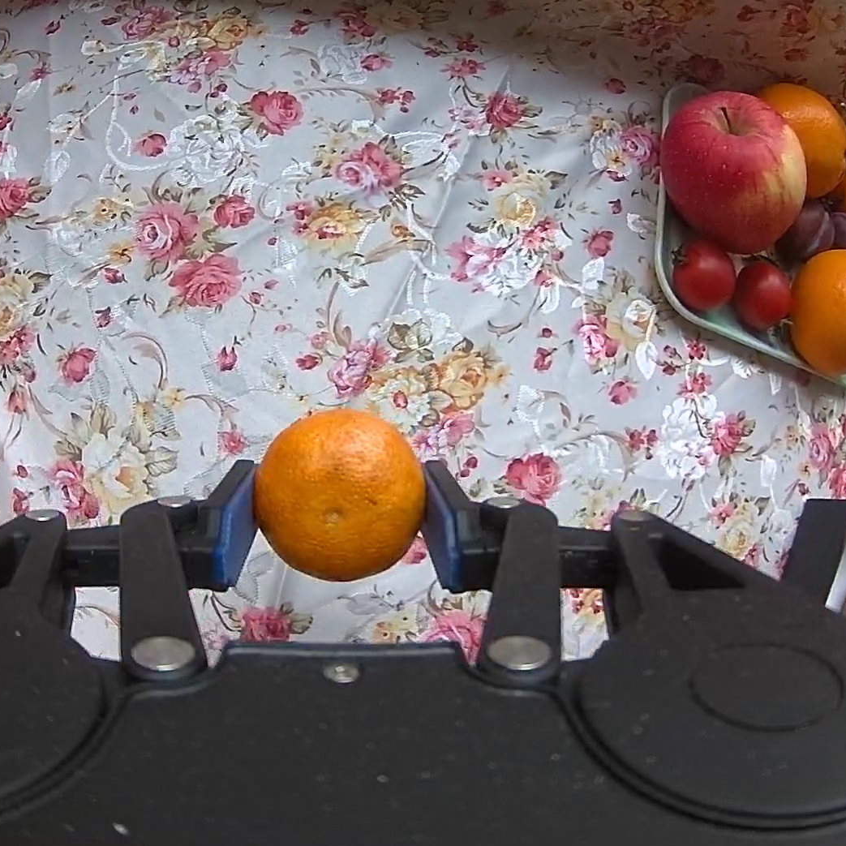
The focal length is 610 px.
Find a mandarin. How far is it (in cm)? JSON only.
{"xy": [340, 480], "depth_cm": 12.8}
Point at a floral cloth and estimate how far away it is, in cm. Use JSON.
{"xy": [110, 143], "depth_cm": 26.3}
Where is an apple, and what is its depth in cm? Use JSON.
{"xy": [732, 162], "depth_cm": 21.9}
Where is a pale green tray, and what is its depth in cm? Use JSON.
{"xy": [669, 238], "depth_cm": 27.5}
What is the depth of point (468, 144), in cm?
27.6
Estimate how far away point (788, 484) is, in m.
0.26
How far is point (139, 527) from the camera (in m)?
0.09
